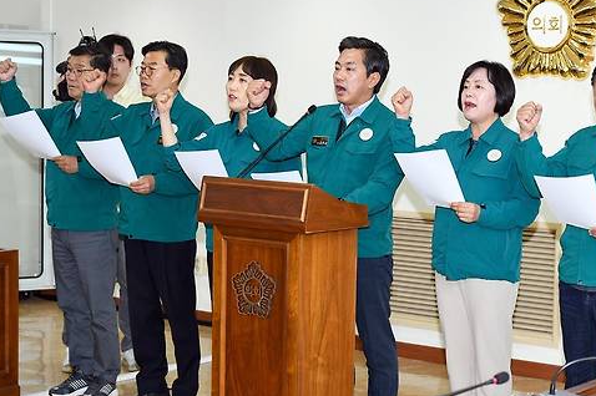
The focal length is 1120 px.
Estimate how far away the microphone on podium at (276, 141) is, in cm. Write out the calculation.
Edge pixels: (239, 178), (314, 105)
Real span ≈ 35.5 cm
Span in pixels = √((314 - 239)² + (178 - 105)²) = 105 px
Depth = focal length × real span / span in pixels = 1120 × 35.5 / 105 = 378.7 cm
